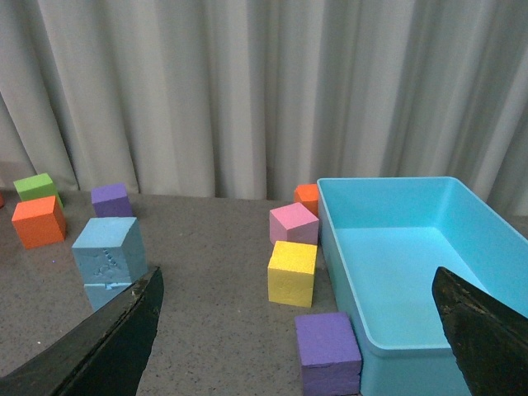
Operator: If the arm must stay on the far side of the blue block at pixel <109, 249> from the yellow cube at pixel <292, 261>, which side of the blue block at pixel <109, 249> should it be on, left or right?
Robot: left
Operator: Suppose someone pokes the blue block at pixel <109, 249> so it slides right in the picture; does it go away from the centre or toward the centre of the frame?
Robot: toward the centre
